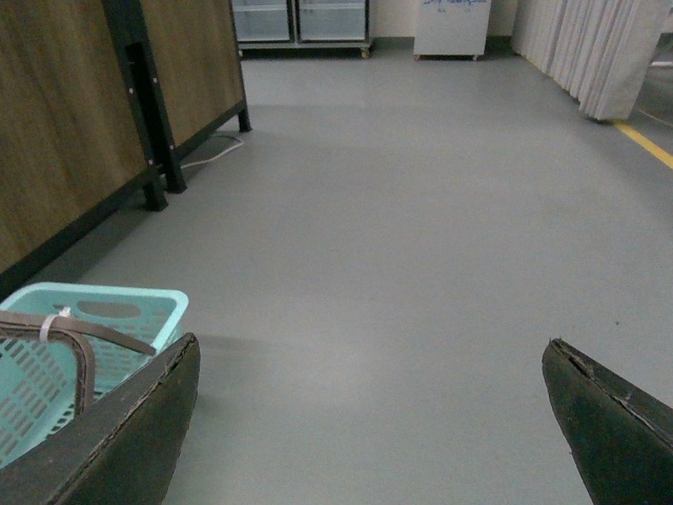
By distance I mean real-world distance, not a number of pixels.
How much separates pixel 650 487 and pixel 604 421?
0.012 metres

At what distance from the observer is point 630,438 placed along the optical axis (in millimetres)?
73

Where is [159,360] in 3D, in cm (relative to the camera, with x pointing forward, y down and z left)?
(8.5, 2.1, 3.6)

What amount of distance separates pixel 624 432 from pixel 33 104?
105.8 cm

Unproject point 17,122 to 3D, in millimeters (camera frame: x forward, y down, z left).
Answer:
(800, -261, 617)

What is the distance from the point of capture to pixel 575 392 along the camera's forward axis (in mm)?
86

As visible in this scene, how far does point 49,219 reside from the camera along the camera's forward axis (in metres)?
0.884

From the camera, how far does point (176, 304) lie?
0.627 meters

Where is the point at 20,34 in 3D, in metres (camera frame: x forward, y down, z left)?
(0.801, -0.431, 0.610)

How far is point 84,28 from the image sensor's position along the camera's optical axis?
0.944 m

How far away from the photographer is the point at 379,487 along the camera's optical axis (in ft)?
1.949

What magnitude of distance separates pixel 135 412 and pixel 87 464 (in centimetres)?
1.1

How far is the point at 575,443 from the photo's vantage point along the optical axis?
0.087m

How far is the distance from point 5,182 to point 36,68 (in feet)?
0.798

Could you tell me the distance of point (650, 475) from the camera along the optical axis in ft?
0.229

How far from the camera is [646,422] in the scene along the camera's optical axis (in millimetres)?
70
